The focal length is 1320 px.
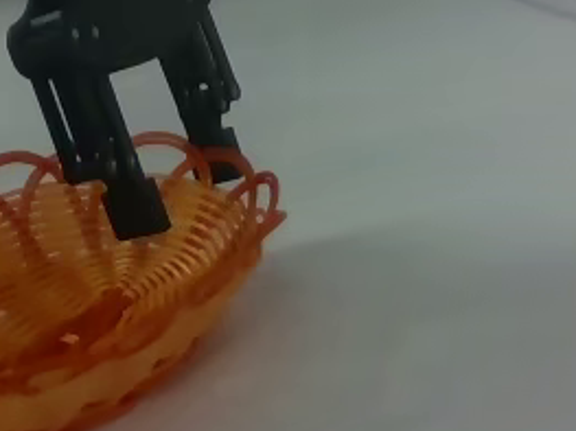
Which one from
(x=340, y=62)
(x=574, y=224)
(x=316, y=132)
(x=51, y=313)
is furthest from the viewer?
(x=340, y=62)

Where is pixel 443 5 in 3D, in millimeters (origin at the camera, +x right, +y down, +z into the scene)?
(90, -122, 787)

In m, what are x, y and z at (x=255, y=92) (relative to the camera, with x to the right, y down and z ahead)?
(-0.016, -0.061, 0.664)

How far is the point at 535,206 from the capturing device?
0.530 m

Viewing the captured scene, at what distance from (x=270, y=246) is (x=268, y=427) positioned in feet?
0.402

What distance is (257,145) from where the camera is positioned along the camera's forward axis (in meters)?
0.599

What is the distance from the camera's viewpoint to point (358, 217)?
1.720ft

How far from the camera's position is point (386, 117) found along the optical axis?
2.049 ft

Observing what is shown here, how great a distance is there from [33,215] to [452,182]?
7.17 inches

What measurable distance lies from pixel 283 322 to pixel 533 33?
33.8 cm

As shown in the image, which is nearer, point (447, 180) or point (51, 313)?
point (51, 313)

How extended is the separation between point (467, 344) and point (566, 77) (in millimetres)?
268

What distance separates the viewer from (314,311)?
1.498 ft

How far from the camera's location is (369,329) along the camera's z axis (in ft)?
1.458

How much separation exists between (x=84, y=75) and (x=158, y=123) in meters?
0.239

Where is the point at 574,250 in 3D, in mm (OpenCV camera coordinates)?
(103, 13, 493)

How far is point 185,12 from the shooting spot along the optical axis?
401mm

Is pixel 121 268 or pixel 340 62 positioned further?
pixel 340 62

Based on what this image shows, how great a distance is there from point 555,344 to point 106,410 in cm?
14.5

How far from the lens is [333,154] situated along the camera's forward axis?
0.587m

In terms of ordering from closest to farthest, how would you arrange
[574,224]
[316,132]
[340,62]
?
[574,224] < [316,132] < [340,62]

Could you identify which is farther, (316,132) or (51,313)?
(316,132)

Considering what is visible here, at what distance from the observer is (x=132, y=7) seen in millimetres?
389
